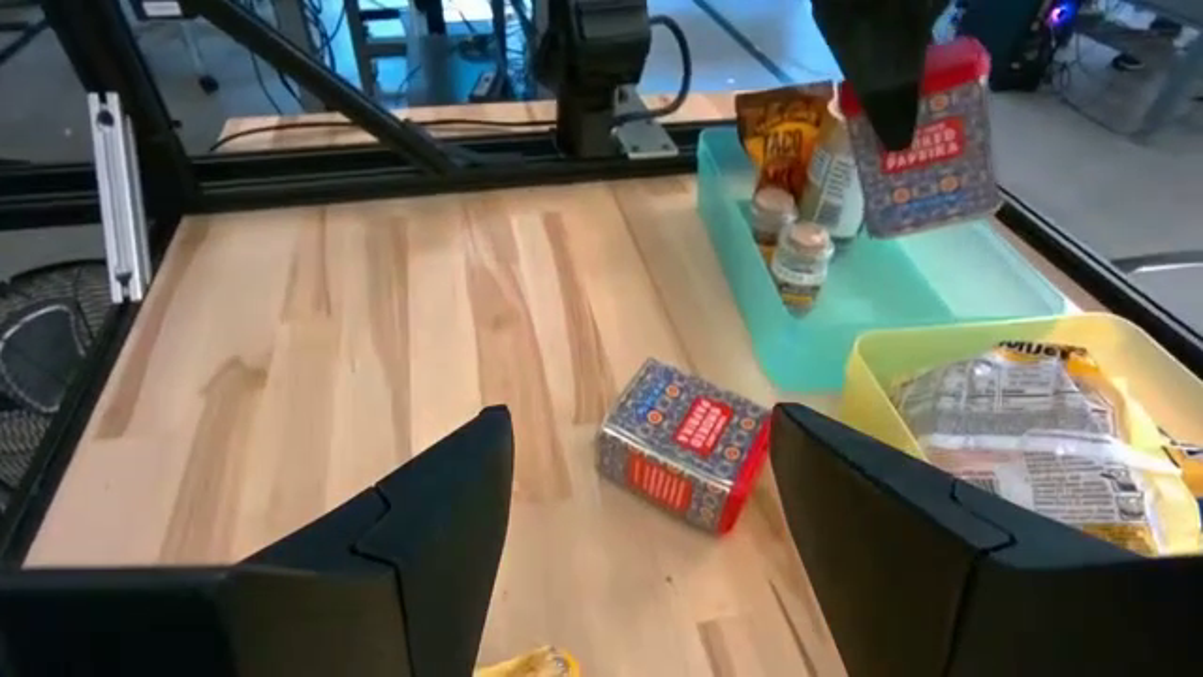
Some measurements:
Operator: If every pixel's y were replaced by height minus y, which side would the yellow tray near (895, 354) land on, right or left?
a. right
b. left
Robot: a.
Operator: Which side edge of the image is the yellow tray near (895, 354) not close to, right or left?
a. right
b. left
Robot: b.
